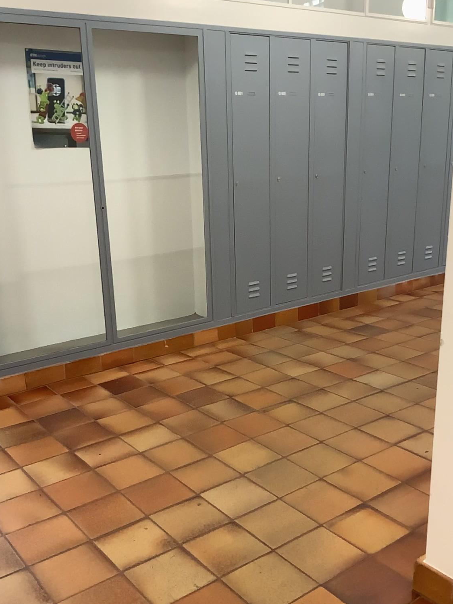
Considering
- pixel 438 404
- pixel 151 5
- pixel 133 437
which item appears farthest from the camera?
pixel 151 5

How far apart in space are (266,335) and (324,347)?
0.49m

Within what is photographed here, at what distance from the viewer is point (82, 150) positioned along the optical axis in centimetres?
431

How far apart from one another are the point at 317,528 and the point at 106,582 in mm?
833

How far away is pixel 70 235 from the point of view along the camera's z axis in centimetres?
442

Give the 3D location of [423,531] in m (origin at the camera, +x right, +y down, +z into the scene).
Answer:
(0.75, 0.87, 2.40)

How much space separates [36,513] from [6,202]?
2216mm

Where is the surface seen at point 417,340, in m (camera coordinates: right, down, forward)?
(1.37, 0.28, 4.58)

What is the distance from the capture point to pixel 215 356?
4.45 meters

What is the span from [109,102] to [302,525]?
3.09 metres

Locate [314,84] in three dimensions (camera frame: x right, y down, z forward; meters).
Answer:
(0.68, -1.68, 5.02)

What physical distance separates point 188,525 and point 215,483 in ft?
1.11

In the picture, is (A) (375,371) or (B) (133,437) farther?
(A) (375,371)

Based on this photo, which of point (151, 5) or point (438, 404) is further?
point (151, 5)

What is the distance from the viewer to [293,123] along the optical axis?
4978 millimetres

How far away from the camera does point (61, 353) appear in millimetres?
4380

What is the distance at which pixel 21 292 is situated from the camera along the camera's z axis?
4298 millimetres

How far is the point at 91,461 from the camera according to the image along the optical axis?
3.05 meters

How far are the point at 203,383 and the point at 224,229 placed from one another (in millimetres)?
1312

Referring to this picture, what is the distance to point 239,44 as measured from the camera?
14.9 feet

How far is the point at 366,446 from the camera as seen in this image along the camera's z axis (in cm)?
312

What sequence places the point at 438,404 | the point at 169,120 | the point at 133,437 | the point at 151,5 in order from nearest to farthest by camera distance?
the point at 438,404, the point at 133,437, the point at 151,5, the point at 169,120
